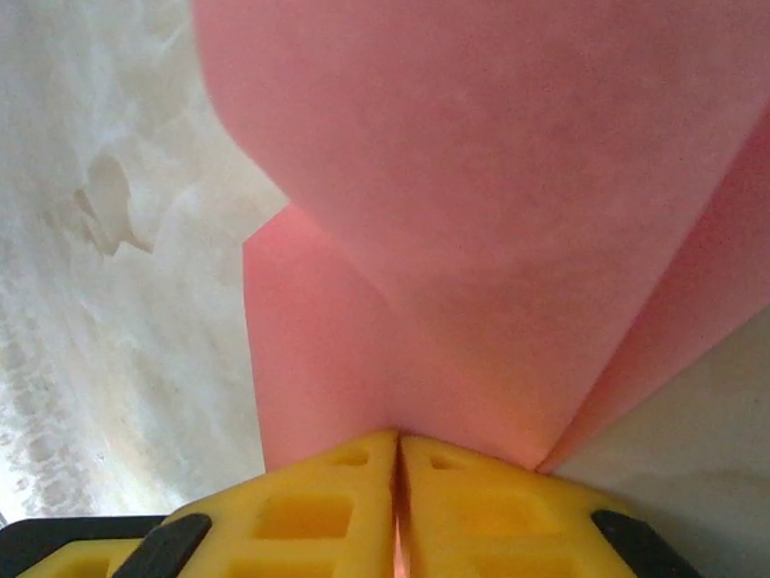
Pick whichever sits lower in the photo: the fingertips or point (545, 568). Point (545, 568)
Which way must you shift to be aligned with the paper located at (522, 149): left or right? Right!
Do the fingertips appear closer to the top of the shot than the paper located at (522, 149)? No
